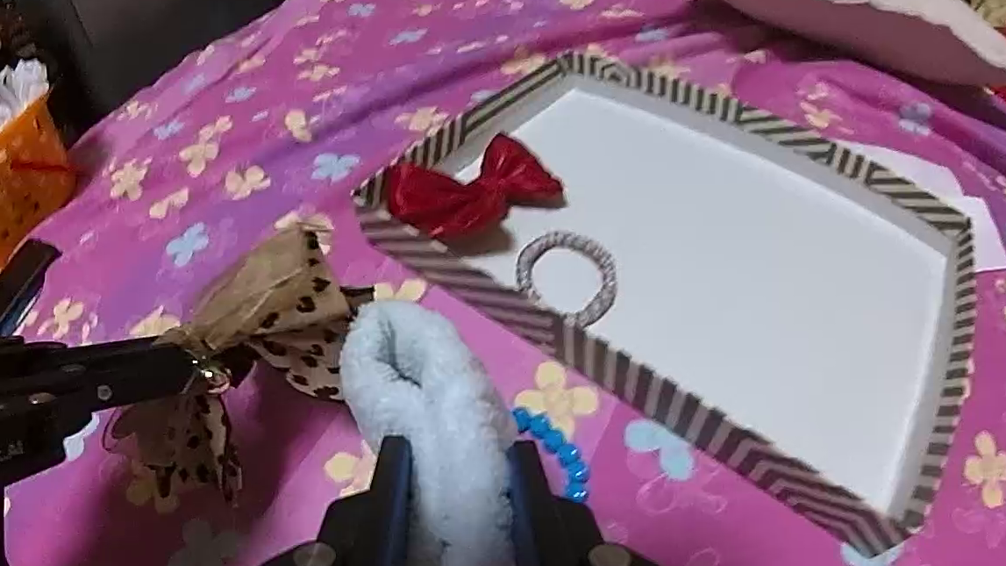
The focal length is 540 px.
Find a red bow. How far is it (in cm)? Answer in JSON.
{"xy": [438, 205], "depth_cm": 29.7}
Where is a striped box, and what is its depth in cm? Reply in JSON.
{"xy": [706, 427], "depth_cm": 19.5}
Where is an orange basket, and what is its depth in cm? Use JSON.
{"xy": [19, 177], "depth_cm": 40.6}
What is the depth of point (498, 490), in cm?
10.5
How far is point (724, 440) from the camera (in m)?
0.19
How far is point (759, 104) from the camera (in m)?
0.37
